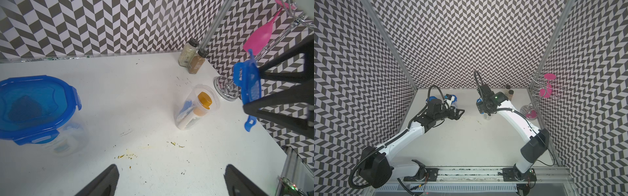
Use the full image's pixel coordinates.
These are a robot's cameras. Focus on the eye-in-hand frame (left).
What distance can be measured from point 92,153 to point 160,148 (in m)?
0.167

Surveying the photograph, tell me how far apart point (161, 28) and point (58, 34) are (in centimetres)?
36.5

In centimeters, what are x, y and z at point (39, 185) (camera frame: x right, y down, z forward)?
(-23.4, 13.7, 20.2)

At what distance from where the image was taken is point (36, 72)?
30.0 cm

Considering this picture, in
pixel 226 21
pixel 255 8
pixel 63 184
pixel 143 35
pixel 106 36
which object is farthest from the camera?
pixel 226 21

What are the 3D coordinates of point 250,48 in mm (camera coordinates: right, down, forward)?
(403, -261, 536)

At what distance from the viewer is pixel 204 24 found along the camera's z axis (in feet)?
2.070

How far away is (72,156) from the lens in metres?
0.237

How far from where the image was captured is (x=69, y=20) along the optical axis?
31.0 cm

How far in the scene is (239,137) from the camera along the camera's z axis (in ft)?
1.494

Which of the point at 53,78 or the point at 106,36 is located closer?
the point at 53,78

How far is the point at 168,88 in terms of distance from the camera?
1.474 feet

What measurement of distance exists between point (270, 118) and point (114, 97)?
361 millimetres

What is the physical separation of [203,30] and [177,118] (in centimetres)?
58.7

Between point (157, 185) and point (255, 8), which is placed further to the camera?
point (255, 8)

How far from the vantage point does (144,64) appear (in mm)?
460

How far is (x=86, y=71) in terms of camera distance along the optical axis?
1.159 ft
